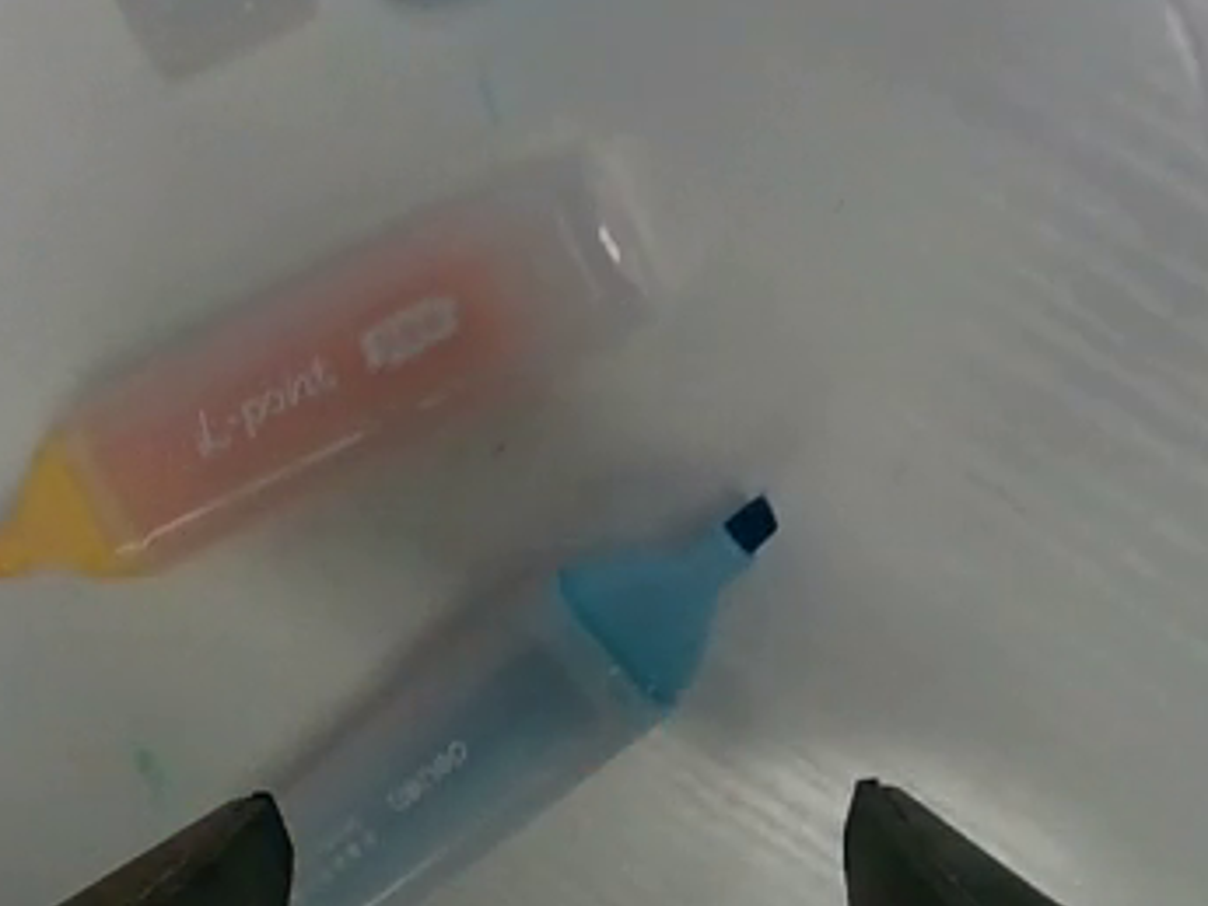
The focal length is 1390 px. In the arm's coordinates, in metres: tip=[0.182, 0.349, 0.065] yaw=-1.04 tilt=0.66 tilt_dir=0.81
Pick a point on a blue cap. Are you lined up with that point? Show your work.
Blue cap: at (642, 599)
Spot straight below the gripper: (623, 735)
Gap right in the image ~ 0.003 m
Gap up in the image ~ 0.018 m
Image right, in the arm's axes = (cos(yaw), sin(yaw)) = (cos(-1.04), sin(-1.04)) = (0.506, -0.862)
Image up, in the arm's axes = (-sin(yaw), cos(yaw)) = (0.862, 0.506)
Move = gap right * image right + gap up * image up = 0.003 * (0.506, -0.862) + 0.018 * (0.862, 0.506) = (0.017, 0.007) m
New position = tip + move = (0.182, 0.349) + (0.017, 0.007) = (0.199, 0.356) m
Length of the move = sqrt(0.017**2 + 0.007**2) = 0.018 m
Lined up (within 0.02 m)? 0.018 < 0.02, so yes
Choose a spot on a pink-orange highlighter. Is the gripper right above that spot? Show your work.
Pink-orange highlighter: at (516, 274)
Spot straight below the gripper: (623, 735)
Gap right in the image ~ -0.012 m
Gap up in the image ~ 0.057 m
Image right, in the arm's axes = (cos(yaw), sin(yaw)) = (cos(-1.04), sin(-1.04)) = (0.506, -0.862)
Image up, in the arm's axes = (-sin(yaw), cos(yaw)) = (0.862, 0.506)
Move = gap right * image right + gap up * image up = -0.012 * (0.506, -0.862) + 0.057 * (0.862, 0.506) = (0.043, 0.039) m
New position = tip + move = (0.182, 0.349) + (0.043, 0.039) = (0.225, 0.388) m
Length of the move = sqrt(0.043**2 + 0.039**2) = 0.058 m
Lined up (within 0.02 m)? 0.058 >= 0.02, so no
